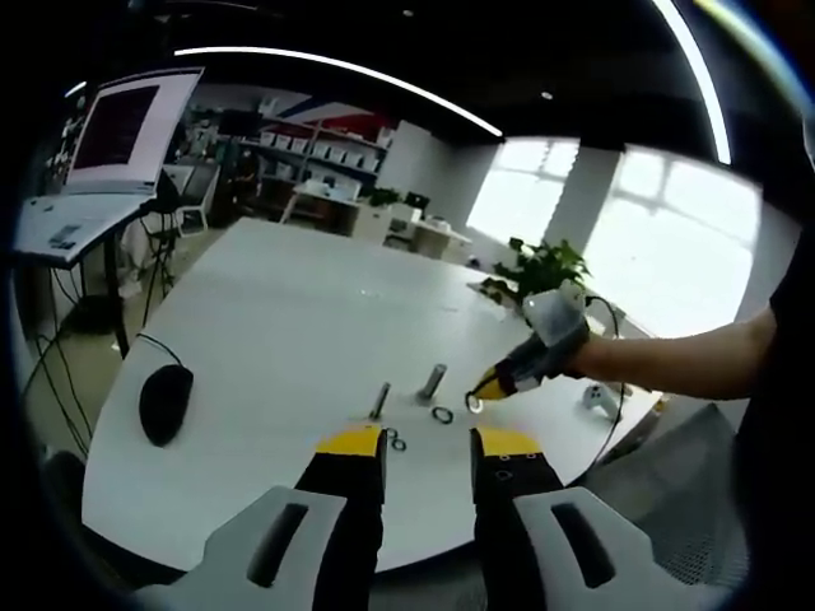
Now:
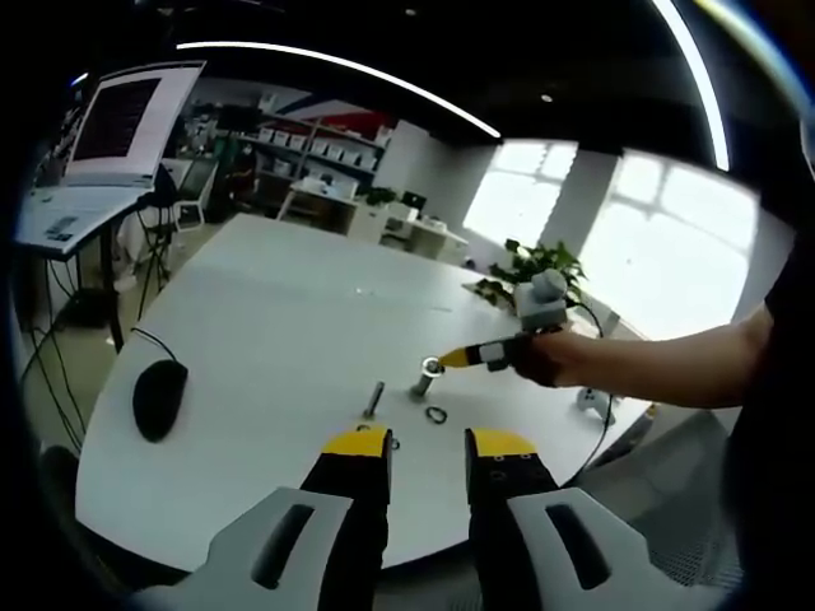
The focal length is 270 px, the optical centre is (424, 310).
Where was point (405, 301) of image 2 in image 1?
[410, 301]
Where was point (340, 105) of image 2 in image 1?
[341, 107]
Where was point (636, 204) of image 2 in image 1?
[639, 200]
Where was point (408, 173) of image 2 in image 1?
[410, 174]
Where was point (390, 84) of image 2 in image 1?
[391, 85]
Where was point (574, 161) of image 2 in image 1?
[577, 158]
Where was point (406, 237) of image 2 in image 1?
[410, 238]
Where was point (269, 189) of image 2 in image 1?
[272, 192]
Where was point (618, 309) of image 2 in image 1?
[623, 306]
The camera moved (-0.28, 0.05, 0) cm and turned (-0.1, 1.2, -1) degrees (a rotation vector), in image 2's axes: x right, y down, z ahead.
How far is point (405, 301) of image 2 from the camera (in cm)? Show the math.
Match in image 1: (410, 301)
Lens distortion: small
Without the rotation = (410, 301) rotated by (0.1, -1.2, 1) degrees = (404, 300)
Parallax in x = 404 - 405 = -1 px, too small to triangulate
Depth by eye ~ 74.7 cm
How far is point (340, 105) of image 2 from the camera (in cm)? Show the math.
Match in image 1: (341, 107)
Lens distortion: too large to triangulate
Depth by eye ~ 431.1 cm
